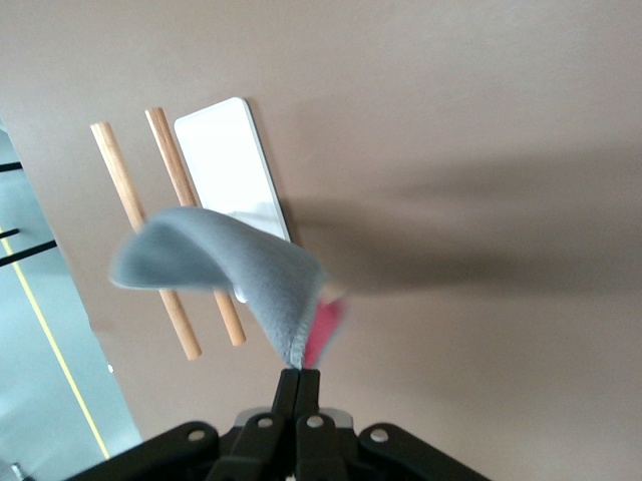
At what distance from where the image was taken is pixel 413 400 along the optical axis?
0.466 meters

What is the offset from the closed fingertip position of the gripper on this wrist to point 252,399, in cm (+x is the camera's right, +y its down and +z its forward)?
(-10.2, 18.0, 44.2)

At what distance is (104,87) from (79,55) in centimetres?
5.1

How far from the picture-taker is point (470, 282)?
1.245 ft

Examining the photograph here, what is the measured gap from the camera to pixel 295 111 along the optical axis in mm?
392

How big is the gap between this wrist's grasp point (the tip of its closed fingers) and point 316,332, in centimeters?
4.0

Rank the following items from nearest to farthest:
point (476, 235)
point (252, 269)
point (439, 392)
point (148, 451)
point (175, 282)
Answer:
point (148, 451)
point (252, 269)
point (175, 282)
point (476, 235)
point (439, 392)

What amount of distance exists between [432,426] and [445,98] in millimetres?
373

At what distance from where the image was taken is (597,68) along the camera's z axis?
0.912 feet

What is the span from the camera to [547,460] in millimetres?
417

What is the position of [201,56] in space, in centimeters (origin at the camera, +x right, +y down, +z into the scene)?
(-13.3, -20.3, 41.6)

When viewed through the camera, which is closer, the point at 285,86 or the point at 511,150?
the point at 511,150

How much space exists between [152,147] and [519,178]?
426 millimetres

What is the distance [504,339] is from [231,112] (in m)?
0.370

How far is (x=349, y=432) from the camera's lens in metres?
0.121

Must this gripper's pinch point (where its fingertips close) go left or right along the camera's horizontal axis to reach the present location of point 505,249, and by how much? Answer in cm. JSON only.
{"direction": "right", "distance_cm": 17.6}

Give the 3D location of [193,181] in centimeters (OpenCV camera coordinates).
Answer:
(-16.4, -7.9, 48.5)

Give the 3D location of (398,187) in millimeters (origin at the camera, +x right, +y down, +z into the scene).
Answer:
(72, -55, 376)

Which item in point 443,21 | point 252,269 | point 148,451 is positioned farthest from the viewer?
point 443,21

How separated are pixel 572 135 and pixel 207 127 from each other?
14.20 inches

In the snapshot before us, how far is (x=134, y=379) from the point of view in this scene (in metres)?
0.748

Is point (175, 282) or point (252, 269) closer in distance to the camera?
point (252, 269)

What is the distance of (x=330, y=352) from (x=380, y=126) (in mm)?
285

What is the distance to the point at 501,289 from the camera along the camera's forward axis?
369mm

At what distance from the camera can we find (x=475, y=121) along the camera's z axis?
1.066ft

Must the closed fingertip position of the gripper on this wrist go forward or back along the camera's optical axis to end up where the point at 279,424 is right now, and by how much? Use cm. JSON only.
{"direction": "back", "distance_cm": 4.8}

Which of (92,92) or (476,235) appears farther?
(92,92)
